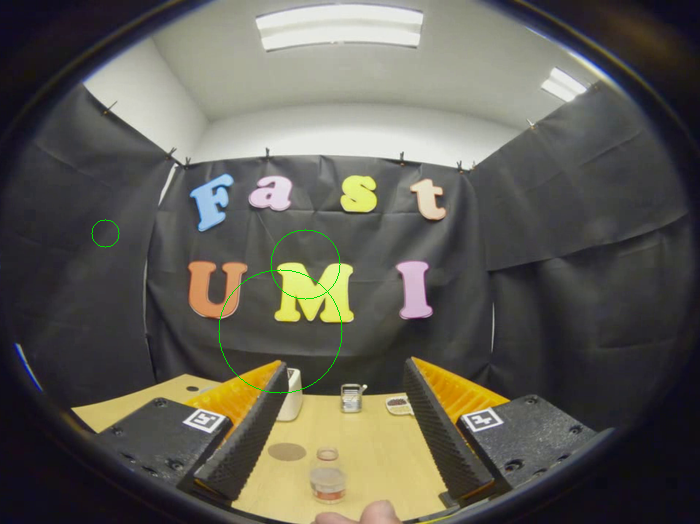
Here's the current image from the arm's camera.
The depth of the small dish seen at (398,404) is 26.6 inches.
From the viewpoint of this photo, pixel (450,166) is 54.9 inches away.
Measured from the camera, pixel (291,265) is 41.9 inches away.
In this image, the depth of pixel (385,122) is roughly 74.6 inches.
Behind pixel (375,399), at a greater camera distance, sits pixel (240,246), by 14.3 inches.
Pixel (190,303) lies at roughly 39.0 inches from the camera.
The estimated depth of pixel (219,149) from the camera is 73.8 inches.
